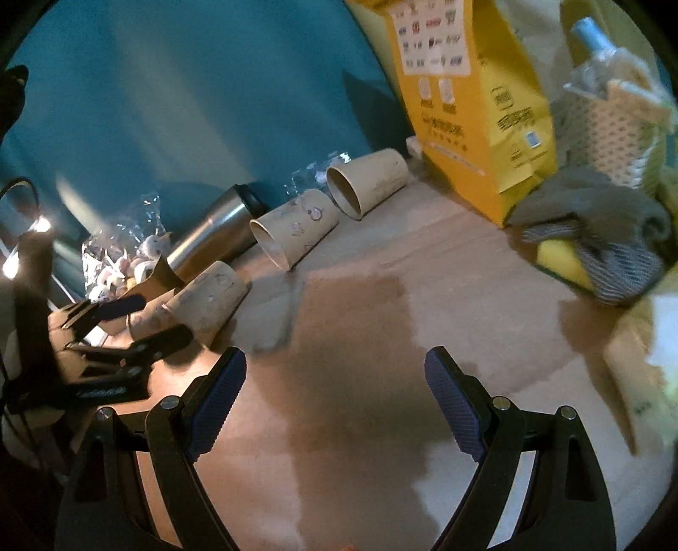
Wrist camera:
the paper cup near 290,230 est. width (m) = 0.057
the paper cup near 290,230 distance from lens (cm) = 25.9
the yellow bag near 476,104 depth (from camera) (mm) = 139
